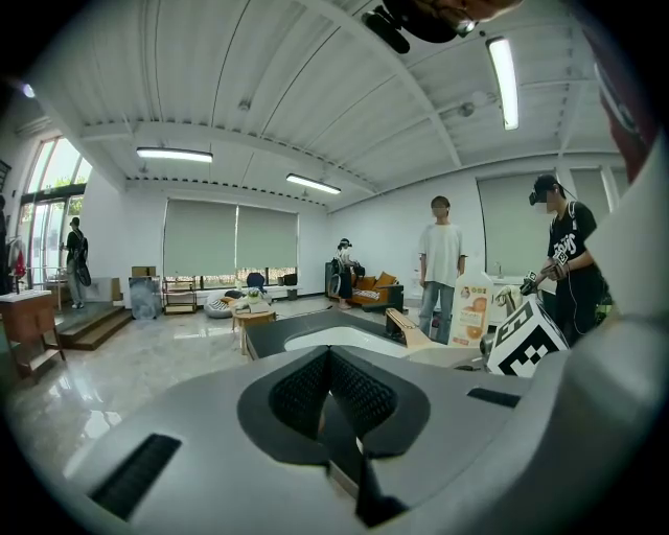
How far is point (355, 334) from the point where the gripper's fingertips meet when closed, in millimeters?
516

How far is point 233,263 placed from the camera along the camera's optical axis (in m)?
3.587

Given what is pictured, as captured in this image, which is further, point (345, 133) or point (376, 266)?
point (376, 266)

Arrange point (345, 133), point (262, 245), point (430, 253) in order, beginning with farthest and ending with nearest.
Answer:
point (262, 245) → point (345, 133) → point (430, 253)

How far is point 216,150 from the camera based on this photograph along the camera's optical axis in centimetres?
186.0

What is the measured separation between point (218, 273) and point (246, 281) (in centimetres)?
71.3

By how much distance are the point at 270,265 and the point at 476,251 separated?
462.3cm

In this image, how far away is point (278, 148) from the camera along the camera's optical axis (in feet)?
6.432

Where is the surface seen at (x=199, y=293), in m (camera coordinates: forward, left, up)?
(2.853, 2.880, -0.536)

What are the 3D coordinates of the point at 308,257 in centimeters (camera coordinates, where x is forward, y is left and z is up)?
(471.4, 66.2, 33.5)

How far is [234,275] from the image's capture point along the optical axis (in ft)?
11.887

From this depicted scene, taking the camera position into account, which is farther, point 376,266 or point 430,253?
point 376,266

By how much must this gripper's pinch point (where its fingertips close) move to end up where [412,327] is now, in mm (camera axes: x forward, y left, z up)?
(201, -170, -75)

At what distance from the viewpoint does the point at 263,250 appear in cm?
402.6

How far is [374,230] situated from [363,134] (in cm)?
219.6

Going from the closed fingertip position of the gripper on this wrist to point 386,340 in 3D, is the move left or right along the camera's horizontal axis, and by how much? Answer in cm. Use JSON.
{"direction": "right", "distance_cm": 18.3}

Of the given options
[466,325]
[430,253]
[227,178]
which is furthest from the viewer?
[227,178]

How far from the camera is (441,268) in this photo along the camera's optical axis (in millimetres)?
1417

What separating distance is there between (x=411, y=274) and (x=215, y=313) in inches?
153.76

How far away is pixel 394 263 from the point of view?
334.6 centimetres

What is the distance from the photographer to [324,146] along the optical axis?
2.120 m

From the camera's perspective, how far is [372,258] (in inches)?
148.68

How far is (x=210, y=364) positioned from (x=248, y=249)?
10.081 feet

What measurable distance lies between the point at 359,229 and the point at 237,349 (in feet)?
11.997

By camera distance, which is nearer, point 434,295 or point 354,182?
point 434,295

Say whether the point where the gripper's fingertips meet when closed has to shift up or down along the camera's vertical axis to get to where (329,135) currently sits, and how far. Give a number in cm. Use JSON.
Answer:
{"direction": "up", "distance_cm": 196.1}

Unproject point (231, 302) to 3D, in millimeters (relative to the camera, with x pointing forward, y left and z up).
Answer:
(1894, 1330, -455)
